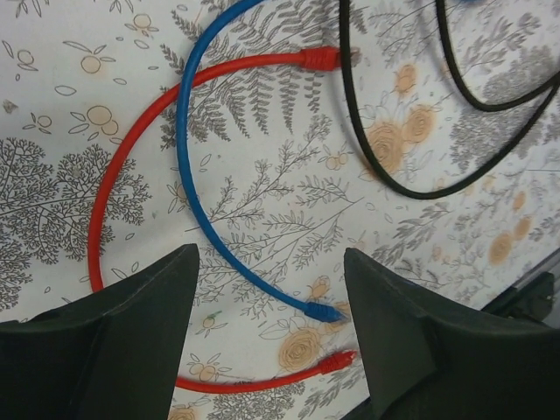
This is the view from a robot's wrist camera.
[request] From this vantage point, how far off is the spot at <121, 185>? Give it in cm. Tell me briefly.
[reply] The depth is 18.7 cm.
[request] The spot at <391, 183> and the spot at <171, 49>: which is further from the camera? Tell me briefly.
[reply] the spot at <391, 183>
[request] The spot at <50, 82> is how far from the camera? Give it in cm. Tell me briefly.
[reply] Somewhere near 16.1 cm.
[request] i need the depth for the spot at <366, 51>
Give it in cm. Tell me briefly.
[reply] Somewhere near 23.4 cm.
